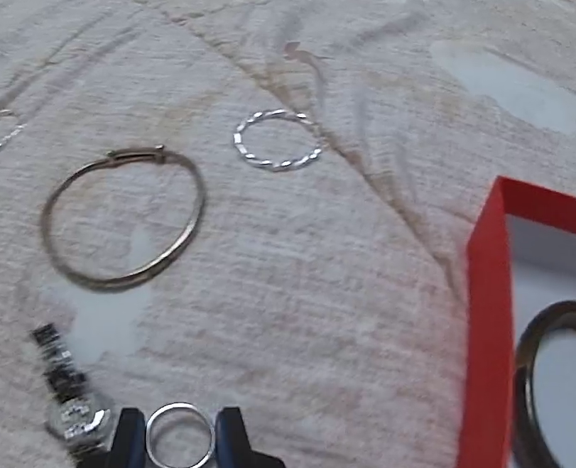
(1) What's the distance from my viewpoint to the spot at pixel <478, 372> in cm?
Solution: Estimated at 12.1 cm.
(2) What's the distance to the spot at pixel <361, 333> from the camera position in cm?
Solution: It's roughly 13.8 cm from the lens.
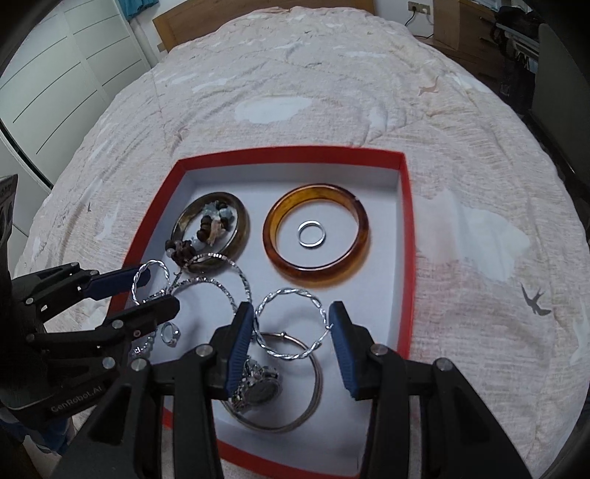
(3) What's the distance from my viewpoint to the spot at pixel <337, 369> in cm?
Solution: Estimated at 11.8 cm.
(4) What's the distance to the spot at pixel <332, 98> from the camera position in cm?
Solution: It's roughly 23.9 cm from the lens.
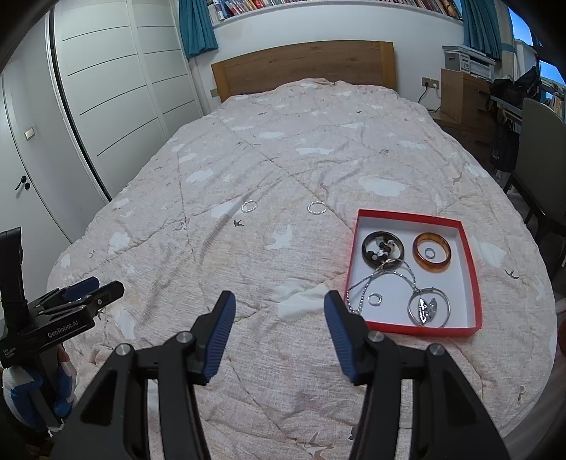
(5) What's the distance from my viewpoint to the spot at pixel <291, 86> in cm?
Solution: Estimated at 124.4 cm.
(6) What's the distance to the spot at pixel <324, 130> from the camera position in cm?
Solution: It's roughly 77.0 cm from the lens.
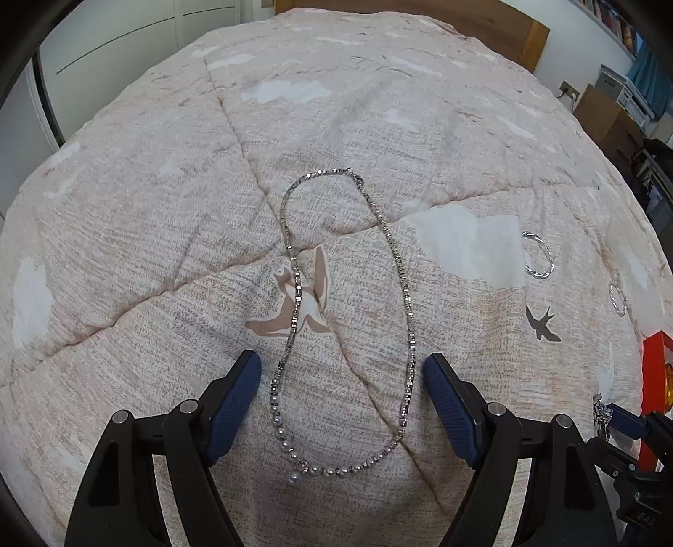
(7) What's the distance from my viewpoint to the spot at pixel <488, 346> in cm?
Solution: Estimated at 11.3 cm.
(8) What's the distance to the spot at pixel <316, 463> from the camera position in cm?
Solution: It's roughly 8.6 cm from the lens.
